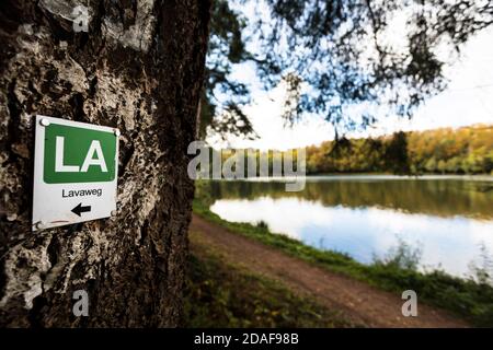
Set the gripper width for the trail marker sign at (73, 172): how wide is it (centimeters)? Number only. 9.3
